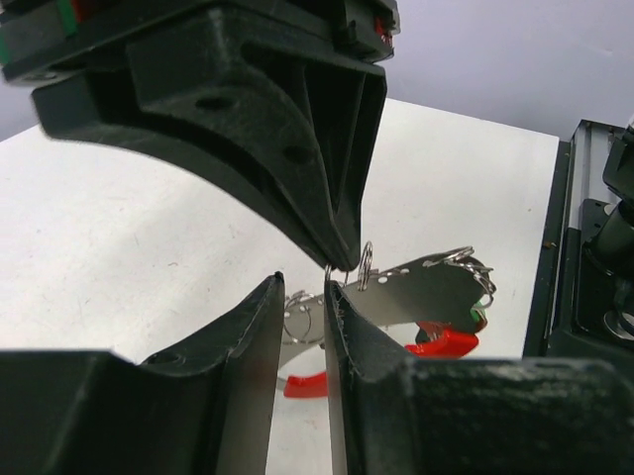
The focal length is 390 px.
Camera distance of point (139, 256) (cm)? Digits only.
39.4

Point (81, 383) and point (47, 283): which one is nearer to the camera?
point (81, 383)

Work out how far point (187, 254) is from the camera's viewpoint. In cm, please. Digits only.
39.5

